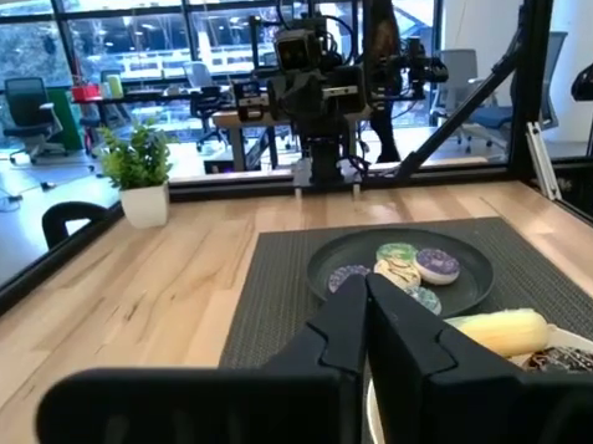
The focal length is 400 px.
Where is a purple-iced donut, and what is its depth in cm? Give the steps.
Position in the image: (436, 264)
Endpoints: (417, 266), (459, 266)
Span in the image = 459 - 417 = 42 px
True span ~ 4.5 cm
Depth = focal length * true span / span in the image = 400 * 4.5 / 42 = 42.9 cm
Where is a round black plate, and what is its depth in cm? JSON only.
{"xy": [348, 250], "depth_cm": 49.1}
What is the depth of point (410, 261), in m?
0.438
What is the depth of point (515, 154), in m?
0.742
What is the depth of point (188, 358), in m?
0.352
